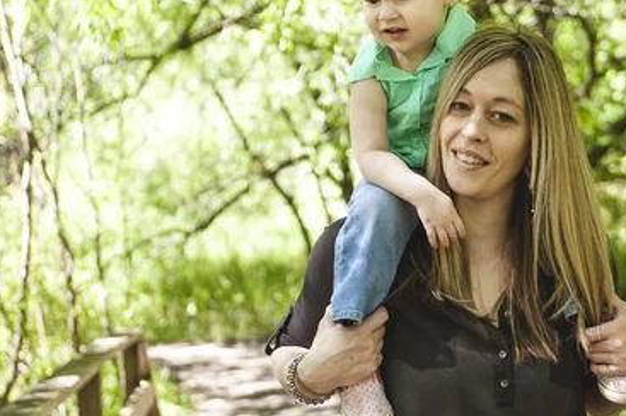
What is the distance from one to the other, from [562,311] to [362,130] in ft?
1.88

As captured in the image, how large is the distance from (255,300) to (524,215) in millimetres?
9630

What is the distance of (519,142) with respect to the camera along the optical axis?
2076mm

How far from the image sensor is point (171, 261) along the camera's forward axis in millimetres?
12103

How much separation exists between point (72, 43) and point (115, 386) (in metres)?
2.30

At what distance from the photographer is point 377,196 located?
86.4 inches

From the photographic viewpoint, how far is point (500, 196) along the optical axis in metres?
2.20

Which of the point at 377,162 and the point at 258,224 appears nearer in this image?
the point at 377,162

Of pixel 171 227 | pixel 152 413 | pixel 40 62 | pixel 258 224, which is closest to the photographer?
pixel 152 413

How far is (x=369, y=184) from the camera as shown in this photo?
226 cm

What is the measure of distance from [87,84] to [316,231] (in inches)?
304

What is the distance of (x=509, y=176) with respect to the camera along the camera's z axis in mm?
2123

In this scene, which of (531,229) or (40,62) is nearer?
(531,229)

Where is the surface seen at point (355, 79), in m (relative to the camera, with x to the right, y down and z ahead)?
(0.09, -0.27, 2.42)

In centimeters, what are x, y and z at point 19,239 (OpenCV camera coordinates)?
(-161, 17, 634)

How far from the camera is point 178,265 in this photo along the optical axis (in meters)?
12.6

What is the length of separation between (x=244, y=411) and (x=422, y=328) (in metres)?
5.91

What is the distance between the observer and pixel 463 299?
2.10 m

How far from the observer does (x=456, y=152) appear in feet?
6.79

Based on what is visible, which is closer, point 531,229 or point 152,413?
point 531,229

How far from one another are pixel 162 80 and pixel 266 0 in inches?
206

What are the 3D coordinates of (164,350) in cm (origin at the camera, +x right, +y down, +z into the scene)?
(-133, 128, 1035)

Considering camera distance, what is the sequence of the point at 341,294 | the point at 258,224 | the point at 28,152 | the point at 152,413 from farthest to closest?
the point at 258,224 > the point at 152,413 > the point at 28,152 > the point at 341,294
